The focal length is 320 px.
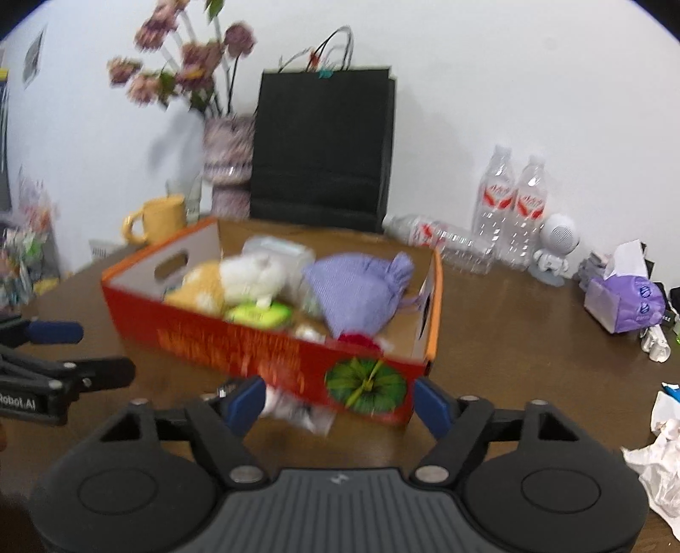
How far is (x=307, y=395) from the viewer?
24.1 centimetres

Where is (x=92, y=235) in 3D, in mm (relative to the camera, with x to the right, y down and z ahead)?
(-1067, -305, 1022)

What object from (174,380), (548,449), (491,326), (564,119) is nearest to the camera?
(548,449)

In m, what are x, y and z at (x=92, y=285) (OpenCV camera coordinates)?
(-0.403, -0.035, 0.394)

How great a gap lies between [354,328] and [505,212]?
0.40m

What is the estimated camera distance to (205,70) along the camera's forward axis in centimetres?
40.6

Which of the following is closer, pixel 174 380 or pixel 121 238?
pixel 174 380

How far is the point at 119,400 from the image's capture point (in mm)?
222

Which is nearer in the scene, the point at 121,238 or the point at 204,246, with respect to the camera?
the point at 204,246

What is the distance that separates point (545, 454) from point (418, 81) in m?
0.64

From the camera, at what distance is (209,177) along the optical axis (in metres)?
0.58

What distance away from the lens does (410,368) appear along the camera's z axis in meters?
0.20

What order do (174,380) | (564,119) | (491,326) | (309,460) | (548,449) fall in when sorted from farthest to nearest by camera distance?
(564,119), (491,326), (174,380), (309,460), (548,449)

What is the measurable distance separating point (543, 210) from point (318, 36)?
57.0 centimetres

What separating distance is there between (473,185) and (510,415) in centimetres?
57.7

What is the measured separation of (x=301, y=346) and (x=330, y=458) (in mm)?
83

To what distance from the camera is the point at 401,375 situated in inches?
7.98

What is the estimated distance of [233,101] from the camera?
23.74 inches

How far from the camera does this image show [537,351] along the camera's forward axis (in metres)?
0.33

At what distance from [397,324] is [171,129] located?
81.6 cm

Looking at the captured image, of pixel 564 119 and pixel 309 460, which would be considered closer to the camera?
pixel 309 460

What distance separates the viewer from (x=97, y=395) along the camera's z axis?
0.22 metres

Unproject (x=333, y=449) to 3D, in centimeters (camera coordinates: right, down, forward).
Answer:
(-0.6, 10.3, 21.3)
